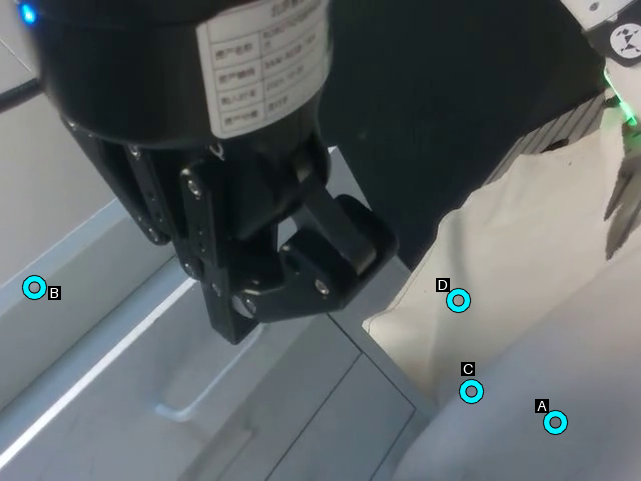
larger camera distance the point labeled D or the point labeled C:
point labeled D
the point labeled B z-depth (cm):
44.4
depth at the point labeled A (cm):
44.8
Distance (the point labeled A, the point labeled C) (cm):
8.5
